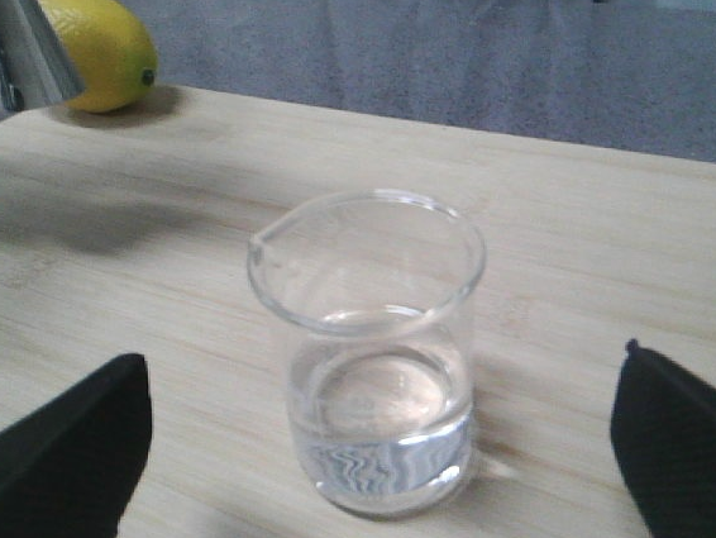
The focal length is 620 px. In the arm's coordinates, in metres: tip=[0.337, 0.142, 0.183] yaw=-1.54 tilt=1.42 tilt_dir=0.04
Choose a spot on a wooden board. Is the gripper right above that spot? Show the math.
Wooden board: pixel (123, 214)
Spot straight below the gripper: (410, 534)
Gap right in the picture ≈ -0.113 m
Gap up in the picture ≈ 0.145 m
Picture right, in the arm's axes = (cos(yaw), sin(yaw)) = (cos(-1.54), sin(-1.54)) = (0.031, -1.000)
Picture up, in the arm's axes = (-sin(yaw), cos(yaw)) = (1.000, 0.031)
Move = gap right × picture right + gap up × picture up = -0.113 × (0.031, -1.000) + 0.145 × (1.000, 0.031) = (0.141, 0.117) m
Target = tip + move = (0.337, 0.142) + (0.141, 0.117) = (0.478, 0.259) m
Distance to move = √(0.141² + 0.117²) = 0.183 m
Lined up (within 0.02 m)? 0.183 ≥ 0.02, so no
